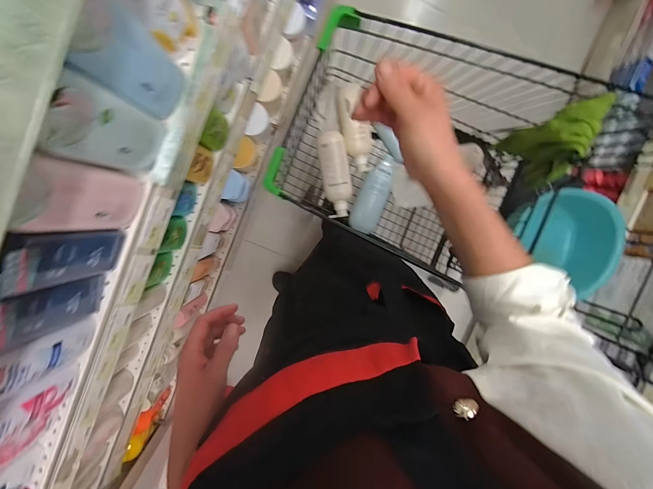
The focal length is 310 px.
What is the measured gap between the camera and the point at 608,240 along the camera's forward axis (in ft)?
1.99

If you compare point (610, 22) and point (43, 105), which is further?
point (610, 22)

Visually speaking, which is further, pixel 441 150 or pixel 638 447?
pixel 441 150

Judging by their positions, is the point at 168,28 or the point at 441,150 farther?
the point at 168,28

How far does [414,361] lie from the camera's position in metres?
0.21

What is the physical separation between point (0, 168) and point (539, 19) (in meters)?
2.00

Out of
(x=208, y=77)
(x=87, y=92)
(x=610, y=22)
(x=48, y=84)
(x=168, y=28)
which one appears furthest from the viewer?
(x=610, y=22)

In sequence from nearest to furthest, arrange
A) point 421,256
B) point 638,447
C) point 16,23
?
point 638,447
point 16,23
point 421,256

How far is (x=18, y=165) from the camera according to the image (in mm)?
231

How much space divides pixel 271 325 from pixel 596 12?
1.76m

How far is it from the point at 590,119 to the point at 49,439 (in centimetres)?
101.0

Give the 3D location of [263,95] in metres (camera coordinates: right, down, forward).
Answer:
(-0.193, -0.453, 0.925)

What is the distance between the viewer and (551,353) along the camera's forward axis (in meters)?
0.24

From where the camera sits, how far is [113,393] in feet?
2.43

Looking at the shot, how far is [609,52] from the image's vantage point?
117.7 cm

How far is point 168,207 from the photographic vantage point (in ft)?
1.70

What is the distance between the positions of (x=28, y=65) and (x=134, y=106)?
18.1 cm

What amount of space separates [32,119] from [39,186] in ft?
0.37

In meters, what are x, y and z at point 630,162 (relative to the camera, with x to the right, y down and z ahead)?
(0.963, -0.260, 0.966)

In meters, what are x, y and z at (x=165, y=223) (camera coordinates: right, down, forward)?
(-0.275, -0.036, 0.522)

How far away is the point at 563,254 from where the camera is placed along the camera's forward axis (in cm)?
67.5

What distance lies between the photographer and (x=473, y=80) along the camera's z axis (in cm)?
62.1

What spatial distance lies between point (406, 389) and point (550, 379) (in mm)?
103
